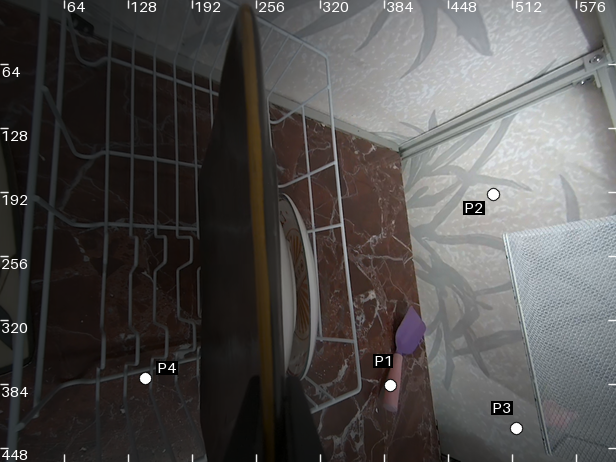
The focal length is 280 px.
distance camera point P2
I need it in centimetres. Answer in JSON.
{"estimate_cm": 67.6}
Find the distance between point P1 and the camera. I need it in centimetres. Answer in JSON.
{"estimate_cm": 54.6}
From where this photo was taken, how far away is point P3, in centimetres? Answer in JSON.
{"estimate_cm": 61.8}
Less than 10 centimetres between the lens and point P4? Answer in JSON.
{"estimate": false}
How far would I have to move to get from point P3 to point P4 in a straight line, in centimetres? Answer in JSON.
{"estimate_cm": 72.0}
